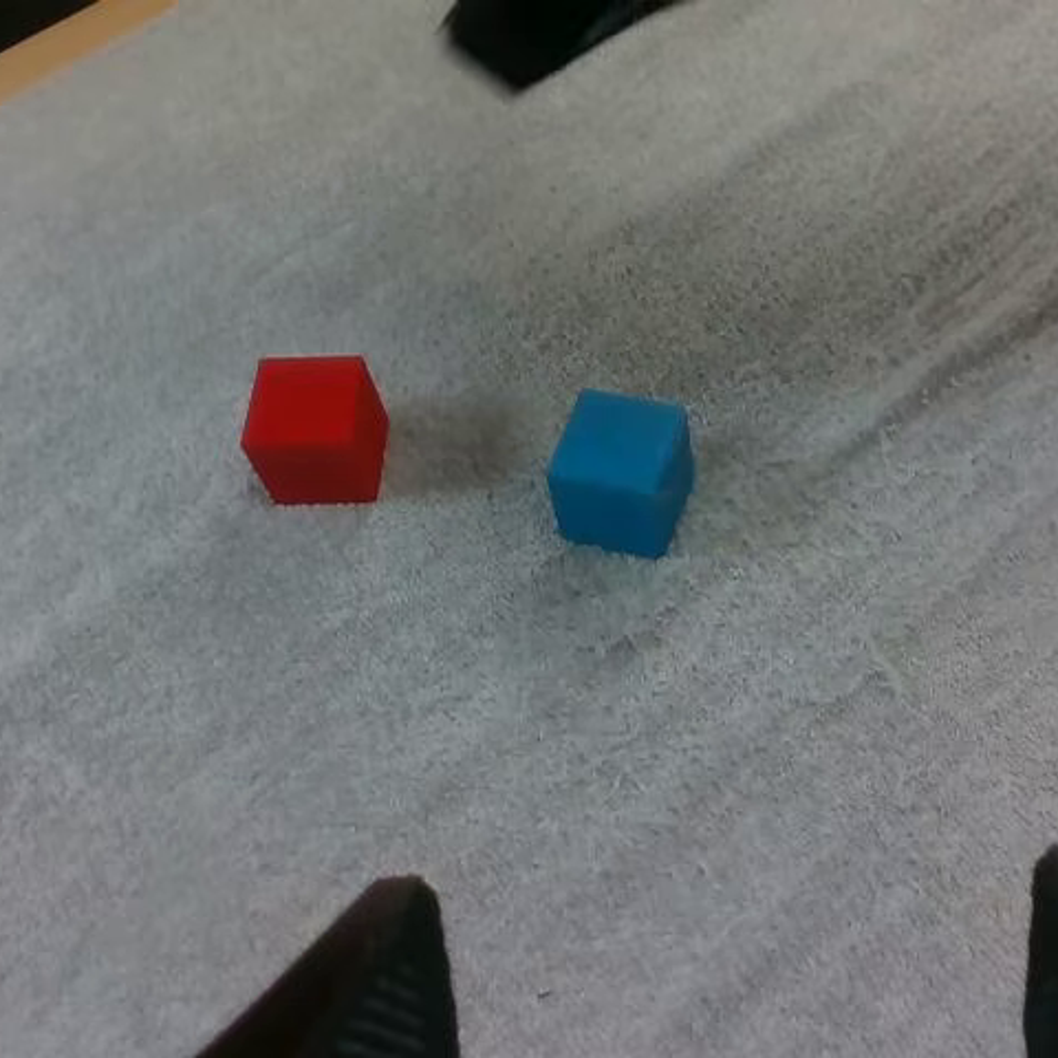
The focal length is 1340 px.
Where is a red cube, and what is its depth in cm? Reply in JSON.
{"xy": [318, 430], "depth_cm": 46.7}
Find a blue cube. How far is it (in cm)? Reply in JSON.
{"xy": [620, 468], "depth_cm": 44.4}
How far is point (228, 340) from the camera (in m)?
0.552
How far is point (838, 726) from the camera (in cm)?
43.4
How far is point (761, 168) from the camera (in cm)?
58.8
